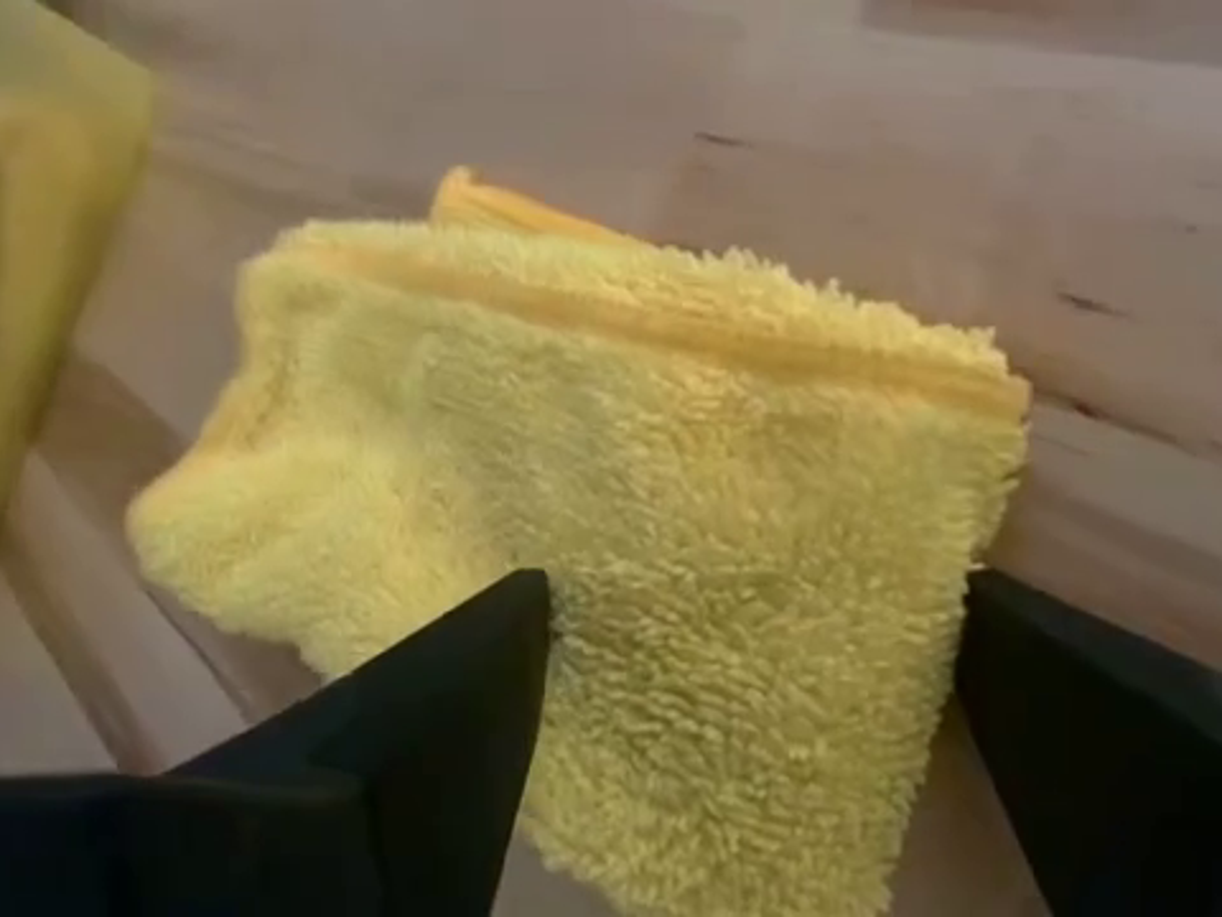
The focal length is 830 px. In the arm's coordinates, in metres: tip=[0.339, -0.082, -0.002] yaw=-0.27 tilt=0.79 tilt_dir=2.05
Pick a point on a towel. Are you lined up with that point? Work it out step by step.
Towel: at (579, 403)
Where the gripper would land if lowered straight down: (759, 601)
Gap right in the picture ≈ -0.020 m
Gap up in the picture ≈ 0.027 m
Picture right, in the arm's axes = (cos(yaw), sin(yaw)) = (cos(-0.27), sin(-0.27)) = (0.964, -0.267)
Picture up, in the arm's axes = (-sin(yaw), cos(yaw)) = (0.267, 0.964)
Move = gap right × picture right + gap up × picture up = -0.020 × (0.964, -0.267) + 0.027 × (0.267, 0.964) = (-0.012, 0.031) m
Goal = tip + move = (0.339, -0.082) + (-0.012, 0.031) = (0.327, -0.051) m
Length of the move = √((-0.012)² + 0.031²) = 0.033 m
Lined up (within 0.02 m)? 0.033 ≥ 0.02, so no
